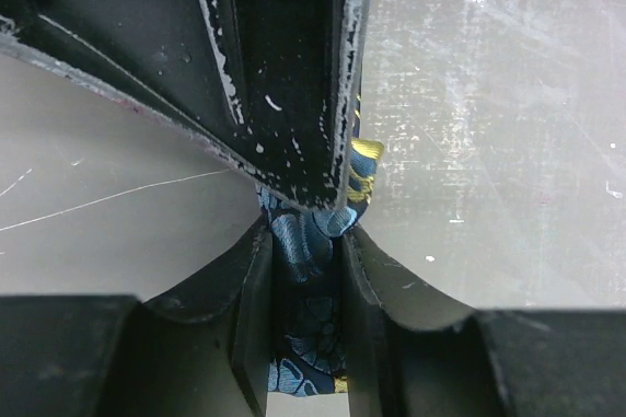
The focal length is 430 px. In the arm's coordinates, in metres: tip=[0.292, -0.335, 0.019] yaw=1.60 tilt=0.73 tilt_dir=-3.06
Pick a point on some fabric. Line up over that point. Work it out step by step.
Fabric: pixel (306, 366)
Going straight down, the gripper lands at: (307, 224)
Offset right in the image ≈ 0.002 m
Offset up in the image ≈ -0.033 m
Image right, in the arm's axes = (cos(yaw), sin(yaw)) = (cos(1.60), sin(1.60)) = (-0.029, 1.000)
Image up, in the arm's axes = (-sin(yaw), cos(yaw)) = (-1.000, -0.029)
Move = offset right × image right + offset up × image up = 0.002 × (-0.029, 1.000) + (-0.033) × (-1.000, -0.029) = (0.033, 0.003) m
Target = tip + move = (0.292, -0.335) + (0.033, 0.003) = (0.325, -0.332) m
Length of the move = √(0.033² + 0.003²) = 0.033 m
Lined up before moving (within 0.02 m)? 0.033 ≥ 0.02, so no
